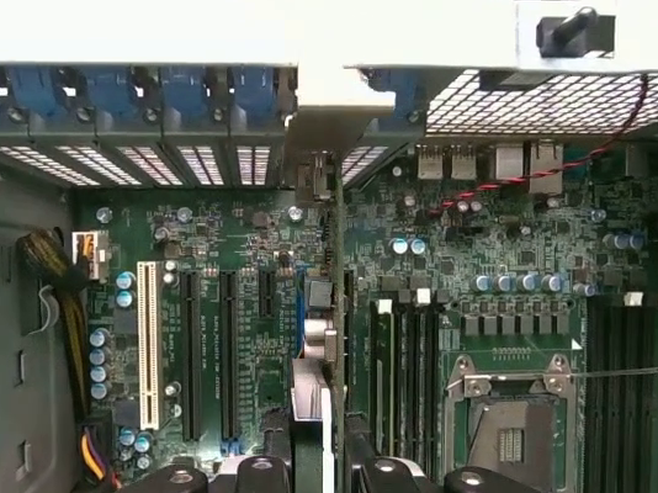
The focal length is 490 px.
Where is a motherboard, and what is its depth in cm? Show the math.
Position in the image: (472, 300)
Edge pixels: (93, 332), (652, 332)
Size in pixels = 652 − 93 = 559 px
Actual size ≈ 30.9 cm
Distance from the camera = focal length × actual size ÷ size in pixels = 490 × 30.9 ÷ 559 = 27.1 cm
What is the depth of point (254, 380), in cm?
26.2
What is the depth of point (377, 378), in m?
0.26
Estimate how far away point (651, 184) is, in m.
0.27
